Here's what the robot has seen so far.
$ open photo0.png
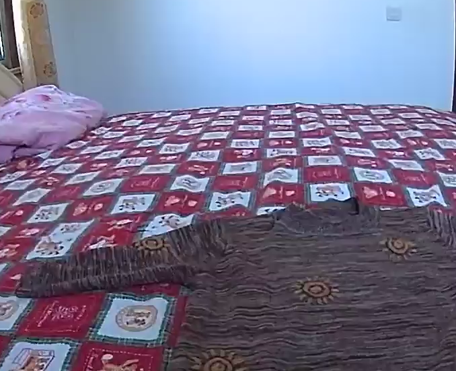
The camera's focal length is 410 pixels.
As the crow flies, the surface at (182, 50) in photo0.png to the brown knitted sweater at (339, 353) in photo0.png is 235.6 centimeters.
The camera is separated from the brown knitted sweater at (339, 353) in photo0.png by 36.9 centimeters.
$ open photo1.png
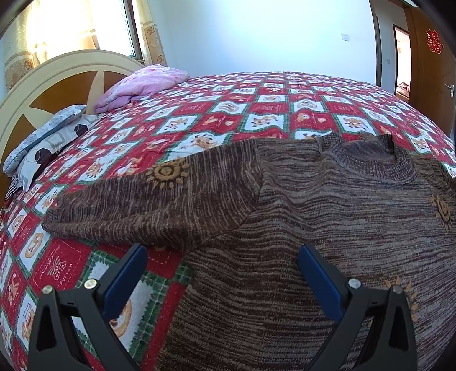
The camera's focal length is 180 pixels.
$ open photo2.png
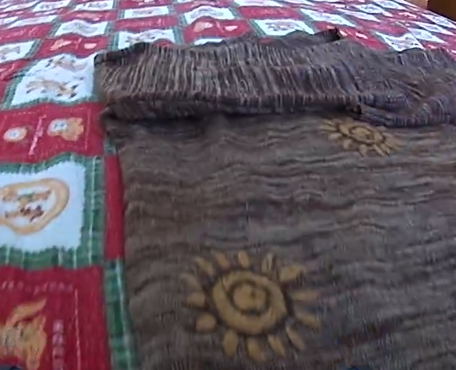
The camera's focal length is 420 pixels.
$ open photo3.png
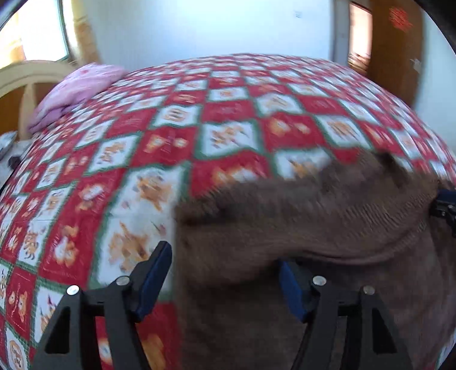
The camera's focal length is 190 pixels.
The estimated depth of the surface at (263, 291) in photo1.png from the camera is 9.8 centimeters.
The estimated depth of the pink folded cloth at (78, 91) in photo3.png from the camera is 57.3 centimeters.
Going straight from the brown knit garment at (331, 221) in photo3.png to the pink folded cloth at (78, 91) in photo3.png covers 102.8 centimeters.
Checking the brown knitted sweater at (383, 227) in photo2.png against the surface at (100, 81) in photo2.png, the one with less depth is the brown knitted sweater at (383, 227) in photo2.png.
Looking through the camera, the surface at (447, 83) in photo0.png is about 239.5 centimeters away.
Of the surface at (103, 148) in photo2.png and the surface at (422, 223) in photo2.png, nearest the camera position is the surface at (422, 223) in photo2.png.
